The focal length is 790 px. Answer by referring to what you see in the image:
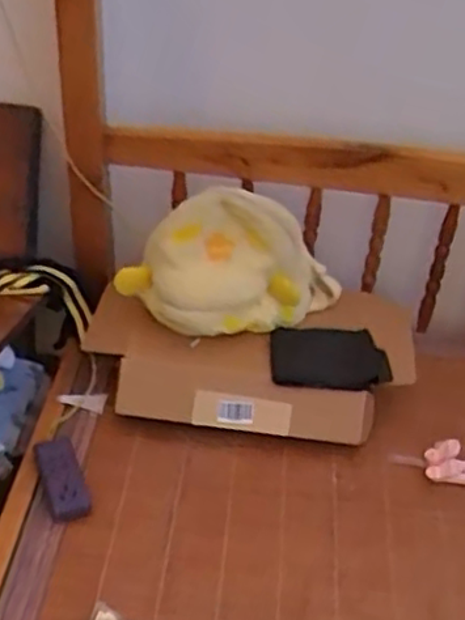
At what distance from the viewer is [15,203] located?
1.308 meters

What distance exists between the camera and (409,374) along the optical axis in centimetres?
114.7

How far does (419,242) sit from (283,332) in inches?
11.58

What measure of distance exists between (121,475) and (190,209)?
0.378 meters

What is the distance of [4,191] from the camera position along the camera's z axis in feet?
4.312

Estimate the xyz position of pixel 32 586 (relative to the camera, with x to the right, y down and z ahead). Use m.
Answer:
(-0.243, 0.334, 0.931)

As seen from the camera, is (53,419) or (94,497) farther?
(53,419)

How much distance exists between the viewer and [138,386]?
116.8cm

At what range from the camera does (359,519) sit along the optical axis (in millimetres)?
1019

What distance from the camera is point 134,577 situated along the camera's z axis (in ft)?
3.028

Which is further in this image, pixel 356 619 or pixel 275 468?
pixel 275 468

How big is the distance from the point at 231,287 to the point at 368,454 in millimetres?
314

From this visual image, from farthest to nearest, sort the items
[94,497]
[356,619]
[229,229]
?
[229,229] > [94,497] > [356,619]

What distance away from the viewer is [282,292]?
1.201 metres

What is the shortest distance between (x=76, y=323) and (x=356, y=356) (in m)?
0.474

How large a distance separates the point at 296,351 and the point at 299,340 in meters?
0.023

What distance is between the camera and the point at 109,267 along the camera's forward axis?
129.0cm

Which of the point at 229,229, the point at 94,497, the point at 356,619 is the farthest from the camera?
the point at 229,229

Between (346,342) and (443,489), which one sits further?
(346,342)

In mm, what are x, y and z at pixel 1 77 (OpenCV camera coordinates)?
(-339, -338, 1249)

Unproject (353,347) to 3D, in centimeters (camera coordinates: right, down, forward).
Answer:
(18.2, 5.7, 118.7)

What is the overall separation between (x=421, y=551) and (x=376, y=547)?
6.0 cm

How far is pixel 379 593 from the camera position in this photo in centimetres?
92.3
